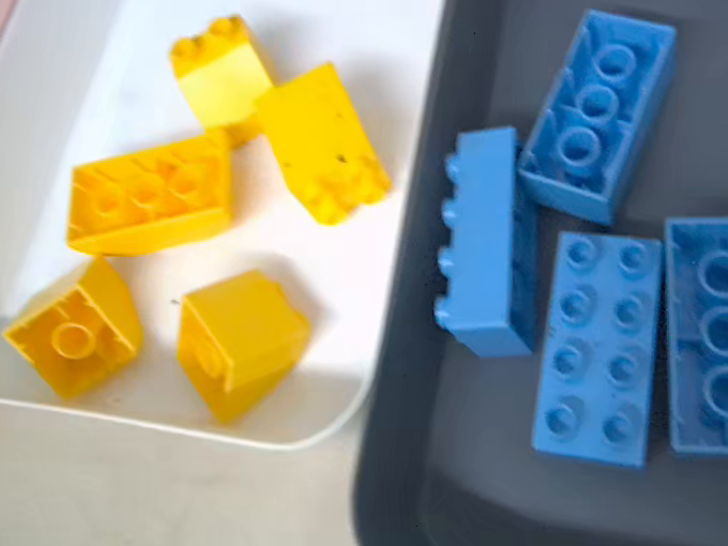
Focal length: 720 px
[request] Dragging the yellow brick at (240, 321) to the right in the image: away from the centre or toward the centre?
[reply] Toward the centre
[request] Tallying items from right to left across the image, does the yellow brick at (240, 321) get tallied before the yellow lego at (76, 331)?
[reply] Yes
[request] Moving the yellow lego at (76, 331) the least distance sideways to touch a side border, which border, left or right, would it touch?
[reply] Left
